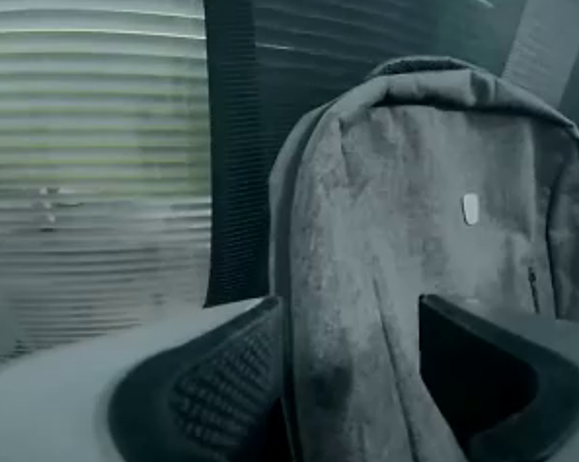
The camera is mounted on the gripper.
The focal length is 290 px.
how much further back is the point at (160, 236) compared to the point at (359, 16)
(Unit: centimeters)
Depth difference is 20.6 centimeters.

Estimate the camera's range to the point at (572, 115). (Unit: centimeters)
26.1 centimeters from the camera.

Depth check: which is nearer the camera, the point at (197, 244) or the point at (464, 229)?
Should be the point at (464, 229).

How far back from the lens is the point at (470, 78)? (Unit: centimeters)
About 17.0 centimeters from the camera.

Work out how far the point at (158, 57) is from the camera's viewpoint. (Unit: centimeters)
The point at (158, 57) sits about 28.3 centimeters away.

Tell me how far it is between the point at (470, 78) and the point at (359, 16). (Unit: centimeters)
Best guess: 12.4 centimeters.

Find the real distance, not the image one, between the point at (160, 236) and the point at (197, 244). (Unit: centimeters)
5.5 centimeters

